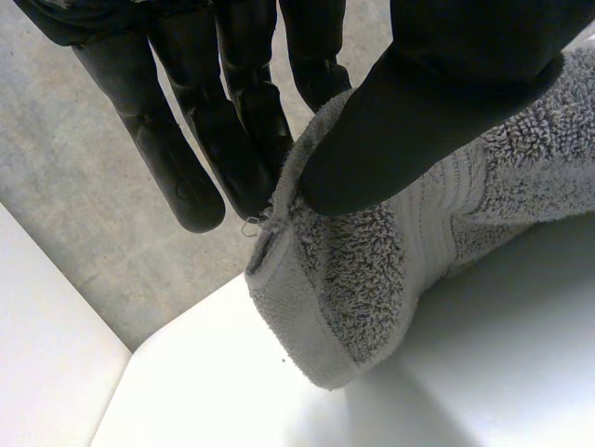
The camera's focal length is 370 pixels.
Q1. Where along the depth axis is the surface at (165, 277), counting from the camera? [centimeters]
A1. That's 63 cm.

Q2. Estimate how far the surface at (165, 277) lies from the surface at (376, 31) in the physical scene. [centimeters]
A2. 56 cm

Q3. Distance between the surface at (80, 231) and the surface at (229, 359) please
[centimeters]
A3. Estimated: 35 cm.

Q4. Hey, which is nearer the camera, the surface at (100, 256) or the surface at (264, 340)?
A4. The surface at (264, 340), by the look of it.

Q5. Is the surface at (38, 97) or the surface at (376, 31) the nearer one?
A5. the surface at (38, 97)

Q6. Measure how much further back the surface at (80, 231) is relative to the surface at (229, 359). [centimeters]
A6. The surface at (80, 231) sits 17 cm further back.

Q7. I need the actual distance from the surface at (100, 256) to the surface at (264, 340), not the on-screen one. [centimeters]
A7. Somewhere around 35 cm.

